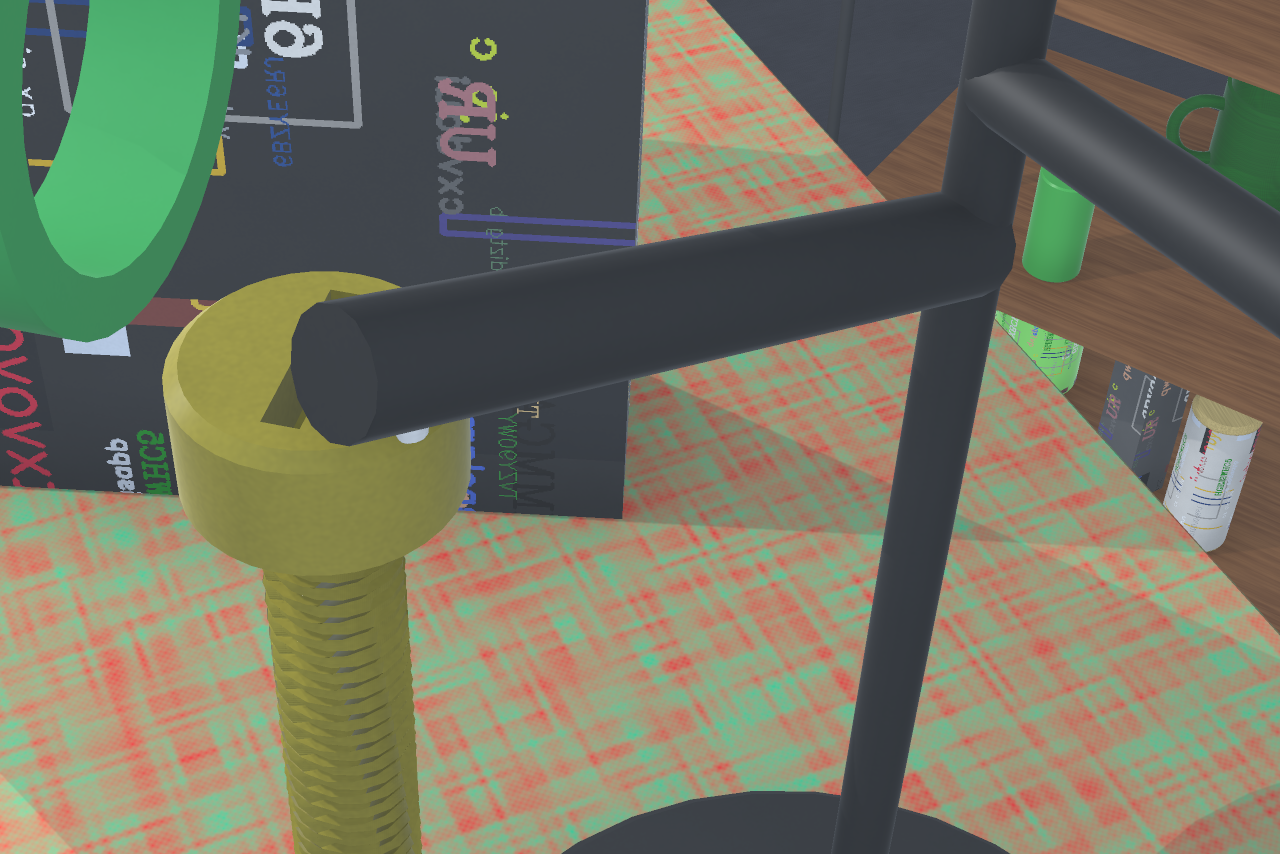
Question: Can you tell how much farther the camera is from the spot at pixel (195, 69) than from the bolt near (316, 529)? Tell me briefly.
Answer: 16.8 centimetres.

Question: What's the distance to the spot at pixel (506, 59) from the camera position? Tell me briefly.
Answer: Roughly 43.8 centimetres.

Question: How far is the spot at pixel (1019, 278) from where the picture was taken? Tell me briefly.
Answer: The camera is 151.7 centimetres from the spot at pixel (1019, 278).

